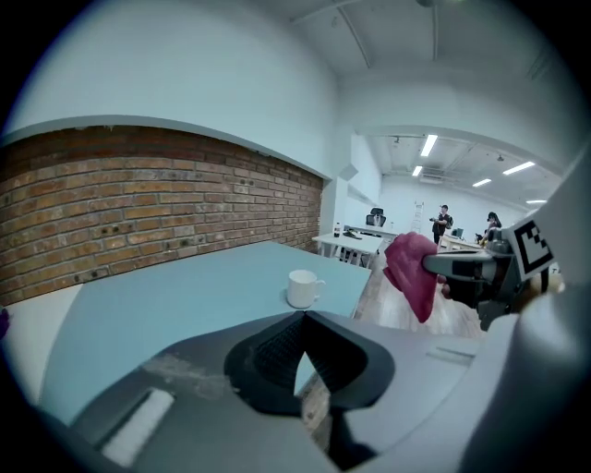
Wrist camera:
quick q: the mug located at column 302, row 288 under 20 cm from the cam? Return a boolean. false
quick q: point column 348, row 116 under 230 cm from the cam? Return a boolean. true
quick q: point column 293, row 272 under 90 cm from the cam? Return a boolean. true
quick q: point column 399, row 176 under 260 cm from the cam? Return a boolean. false
